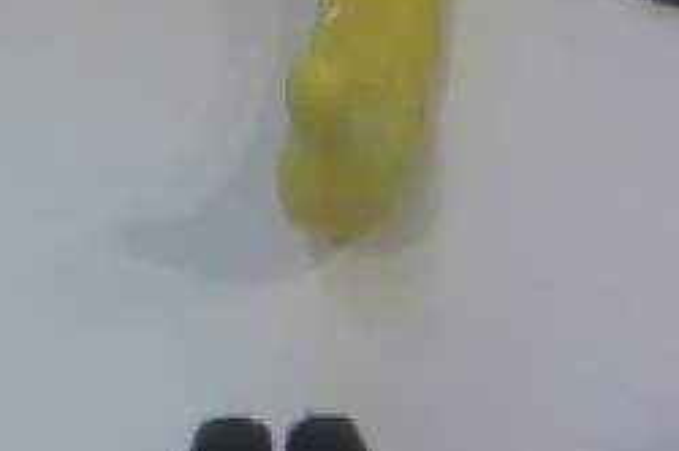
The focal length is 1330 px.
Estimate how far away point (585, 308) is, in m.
0.382
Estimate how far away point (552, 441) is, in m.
0.359
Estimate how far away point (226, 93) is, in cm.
43.8
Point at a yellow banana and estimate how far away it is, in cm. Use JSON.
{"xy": [324, 156], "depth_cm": 33.0}
